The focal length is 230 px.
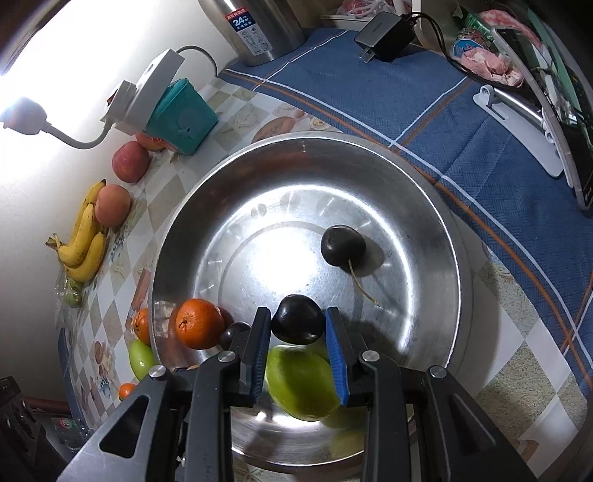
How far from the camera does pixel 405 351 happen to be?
111 mm

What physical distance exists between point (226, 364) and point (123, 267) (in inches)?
11.49

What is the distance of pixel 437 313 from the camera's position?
10.0 cm

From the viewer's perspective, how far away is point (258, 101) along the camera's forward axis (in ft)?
0.808

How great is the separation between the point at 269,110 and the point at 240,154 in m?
0.100

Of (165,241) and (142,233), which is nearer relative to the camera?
(165,241)

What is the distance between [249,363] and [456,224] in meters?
0.114

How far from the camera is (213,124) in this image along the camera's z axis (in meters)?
0.267

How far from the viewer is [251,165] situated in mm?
175

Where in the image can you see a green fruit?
(300,386)

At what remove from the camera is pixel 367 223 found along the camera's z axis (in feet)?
0.481

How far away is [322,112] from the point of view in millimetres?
199

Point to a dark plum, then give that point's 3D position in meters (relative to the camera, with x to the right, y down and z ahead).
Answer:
(298,323), at (0.001, 0.041, 0.108)

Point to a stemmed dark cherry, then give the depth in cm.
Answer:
(343, 245), 12.8 cm

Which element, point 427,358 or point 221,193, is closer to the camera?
point 427,358

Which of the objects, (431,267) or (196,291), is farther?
(196,291)

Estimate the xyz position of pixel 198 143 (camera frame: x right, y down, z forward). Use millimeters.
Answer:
(-127, -129, 262)

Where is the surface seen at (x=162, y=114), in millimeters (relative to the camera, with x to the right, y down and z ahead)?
(-151, -147, 197)

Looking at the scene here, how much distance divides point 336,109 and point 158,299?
9.42 inches

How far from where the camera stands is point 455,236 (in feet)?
0.307
